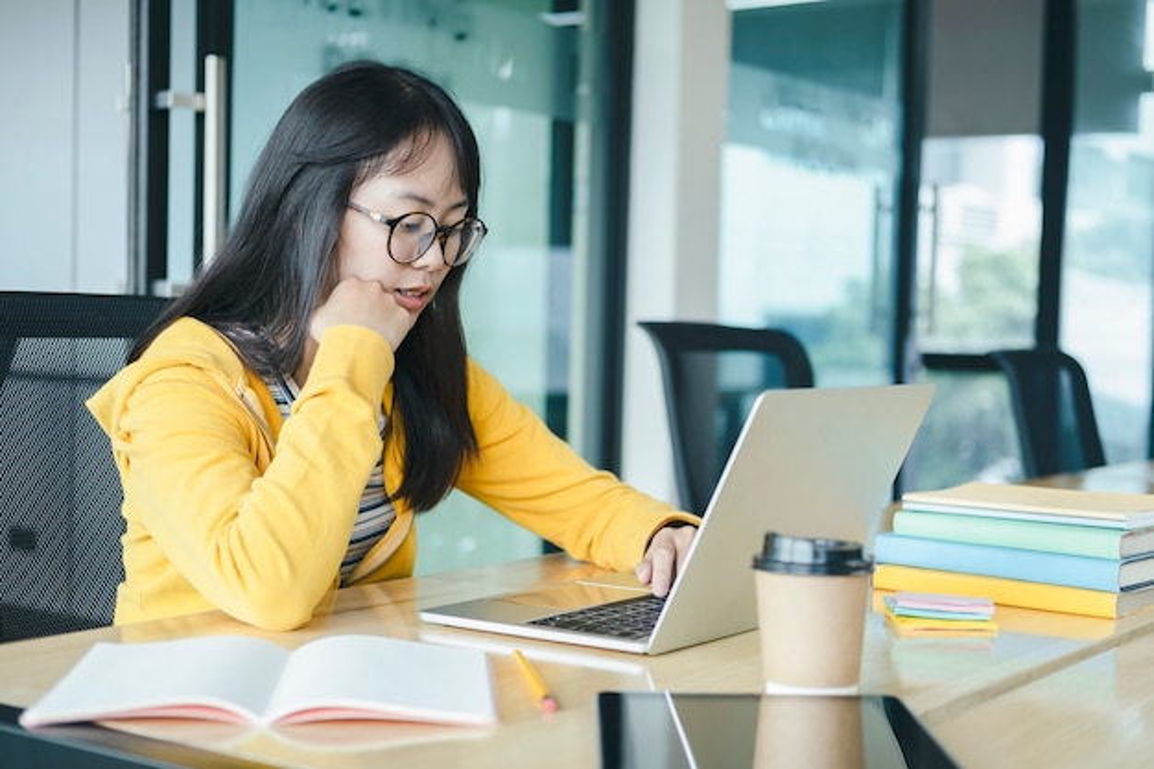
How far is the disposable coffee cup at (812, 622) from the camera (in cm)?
93.6
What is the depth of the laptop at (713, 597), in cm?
117.4
